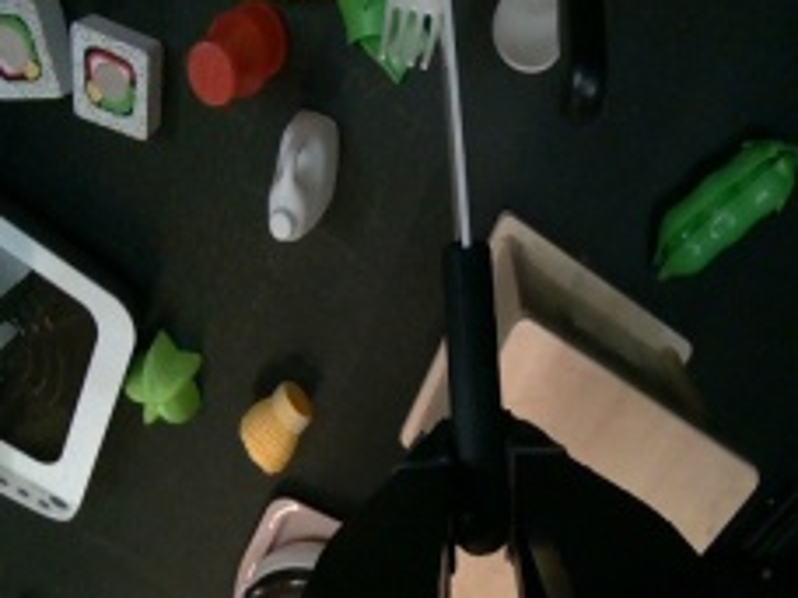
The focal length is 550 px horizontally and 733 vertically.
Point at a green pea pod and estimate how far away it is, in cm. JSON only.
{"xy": [757, 183], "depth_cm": 30.5}
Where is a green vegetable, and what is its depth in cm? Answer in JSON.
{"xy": [159, 379], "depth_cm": 36.0}
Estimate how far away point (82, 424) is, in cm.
36.6
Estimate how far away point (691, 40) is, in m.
0.296
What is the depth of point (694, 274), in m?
0.353
